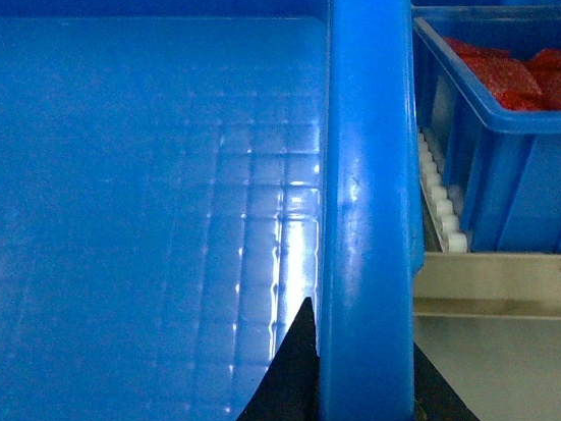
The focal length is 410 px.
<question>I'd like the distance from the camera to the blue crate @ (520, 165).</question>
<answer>approx. 38.5 cm</answer>
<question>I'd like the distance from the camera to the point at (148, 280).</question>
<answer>approx. 24.0 cm</answer>
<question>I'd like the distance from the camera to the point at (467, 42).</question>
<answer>approx. 77.6 cm</answer>
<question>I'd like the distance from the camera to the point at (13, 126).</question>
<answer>approx. 28.5 cm</answer>
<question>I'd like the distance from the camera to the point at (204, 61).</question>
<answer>approx. 28.7 cm</answer>
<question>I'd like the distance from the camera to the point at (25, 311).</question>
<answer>approx. 24.0 cm</answer>
